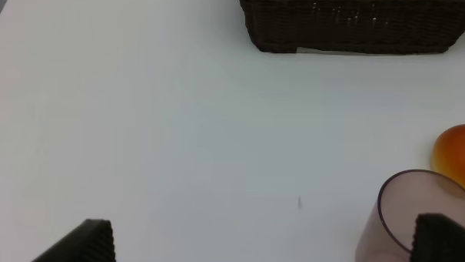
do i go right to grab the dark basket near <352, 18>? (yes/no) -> Yes
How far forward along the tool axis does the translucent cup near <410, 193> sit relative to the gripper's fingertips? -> Roughly 186 mm
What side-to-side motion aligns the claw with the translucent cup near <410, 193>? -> Right 113 mm
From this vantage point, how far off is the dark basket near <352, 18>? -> Roughly 495 mm
